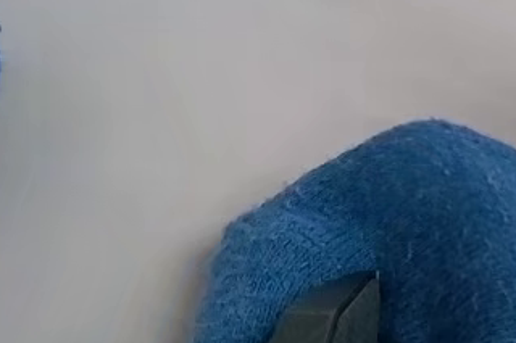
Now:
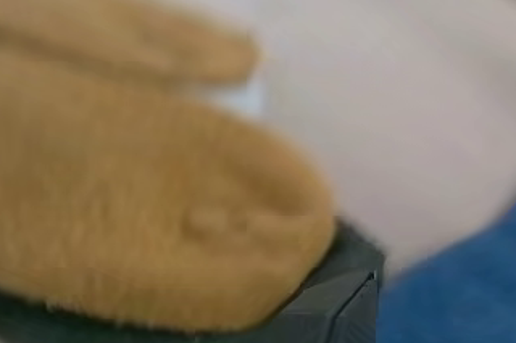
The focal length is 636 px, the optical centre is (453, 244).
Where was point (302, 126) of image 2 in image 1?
out of view
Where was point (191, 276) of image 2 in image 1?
out of view
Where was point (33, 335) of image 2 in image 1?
out of view
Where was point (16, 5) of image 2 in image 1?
out of view
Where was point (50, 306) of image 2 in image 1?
out of view
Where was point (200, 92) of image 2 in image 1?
out of view
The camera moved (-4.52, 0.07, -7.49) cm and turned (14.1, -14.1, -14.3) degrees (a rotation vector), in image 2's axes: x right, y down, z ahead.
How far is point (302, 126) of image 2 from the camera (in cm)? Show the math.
Same point in image 1: out of view, so can't triangulate
Estimated depth ≈ 20.4 cm
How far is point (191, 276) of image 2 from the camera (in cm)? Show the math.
Same point in image 1: out of view, so can't triangulate
Estimated depth ≈ 13.0 cm
